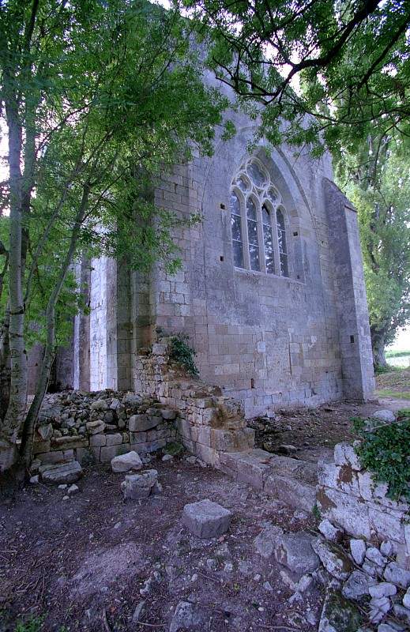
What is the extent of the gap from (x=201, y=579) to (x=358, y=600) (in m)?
1.07

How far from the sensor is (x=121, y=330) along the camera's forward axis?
22.4 ft

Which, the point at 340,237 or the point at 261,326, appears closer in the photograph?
the point at 261,326

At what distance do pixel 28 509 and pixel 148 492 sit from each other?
1.29 metres

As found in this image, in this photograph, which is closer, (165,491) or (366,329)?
(165,491)

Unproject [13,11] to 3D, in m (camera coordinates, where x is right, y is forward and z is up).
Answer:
(-1.92, 3.09, 3.04)

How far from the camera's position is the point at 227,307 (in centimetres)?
778

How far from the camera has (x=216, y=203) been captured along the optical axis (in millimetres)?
8062

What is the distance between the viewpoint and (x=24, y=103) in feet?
11.6

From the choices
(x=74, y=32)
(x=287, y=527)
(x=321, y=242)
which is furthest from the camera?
(x=321, y=242)

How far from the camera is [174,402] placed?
546 cm

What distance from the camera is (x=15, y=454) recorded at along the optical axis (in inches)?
152

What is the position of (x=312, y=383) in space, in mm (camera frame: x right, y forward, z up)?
(3436, 9883, -2160)

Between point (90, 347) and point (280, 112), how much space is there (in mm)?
7405

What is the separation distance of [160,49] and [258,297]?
578 centimetres

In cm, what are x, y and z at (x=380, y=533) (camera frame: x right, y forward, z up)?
(125, 220, -155)

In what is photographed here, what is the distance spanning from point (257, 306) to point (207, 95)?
4950mm

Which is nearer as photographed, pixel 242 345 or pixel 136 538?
pixel 136 538

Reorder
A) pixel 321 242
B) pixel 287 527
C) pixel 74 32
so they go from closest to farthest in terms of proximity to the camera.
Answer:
pixel 287 527
pixel 74 32
pixel 321 242

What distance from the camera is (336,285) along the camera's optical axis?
11.7 m

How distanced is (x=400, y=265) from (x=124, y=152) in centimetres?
1635

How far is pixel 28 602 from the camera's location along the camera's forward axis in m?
2.18

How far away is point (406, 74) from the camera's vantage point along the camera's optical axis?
14.3ft
